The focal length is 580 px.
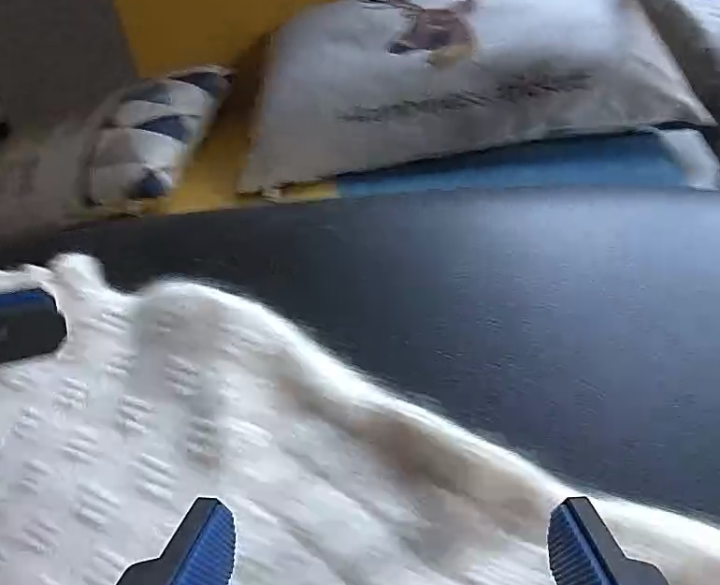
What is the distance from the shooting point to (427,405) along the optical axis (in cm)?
18.0

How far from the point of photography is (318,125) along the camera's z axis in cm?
64.8

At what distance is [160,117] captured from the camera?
2.477ft

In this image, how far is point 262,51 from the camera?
86.0 cm

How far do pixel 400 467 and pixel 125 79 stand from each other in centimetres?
99.0

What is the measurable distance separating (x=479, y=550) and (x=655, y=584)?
59mm

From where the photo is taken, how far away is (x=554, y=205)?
240mm

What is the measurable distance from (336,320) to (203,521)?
125 millimetres

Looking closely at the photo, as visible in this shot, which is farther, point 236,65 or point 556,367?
point 236,65

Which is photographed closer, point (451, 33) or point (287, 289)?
point (287, 289)

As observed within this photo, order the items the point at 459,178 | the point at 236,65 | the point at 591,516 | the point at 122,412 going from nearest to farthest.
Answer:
the point at 591,516 < the point at 122,412 < the point at 459,178 < the point at 236,65

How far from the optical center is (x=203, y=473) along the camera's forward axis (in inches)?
6.63

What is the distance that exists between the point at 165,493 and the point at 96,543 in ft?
0.099

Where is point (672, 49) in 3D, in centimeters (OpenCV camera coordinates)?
(33.6, -27.8, 52.3)

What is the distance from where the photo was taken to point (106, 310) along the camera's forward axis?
0.241m

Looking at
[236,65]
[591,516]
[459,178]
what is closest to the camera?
[591,516]

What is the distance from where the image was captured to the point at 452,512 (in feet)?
0.445

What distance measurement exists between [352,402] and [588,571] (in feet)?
0.304

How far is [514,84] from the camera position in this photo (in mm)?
583

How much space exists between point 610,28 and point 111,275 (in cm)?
57.7

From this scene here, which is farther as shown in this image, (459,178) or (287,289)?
(459,178)

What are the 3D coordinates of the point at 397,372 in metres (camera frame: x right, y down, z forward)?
(0.013, 0.027, 0.193)

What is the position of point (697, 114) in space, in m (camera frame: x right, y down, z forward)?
(0.366, -0.207, 0.534)
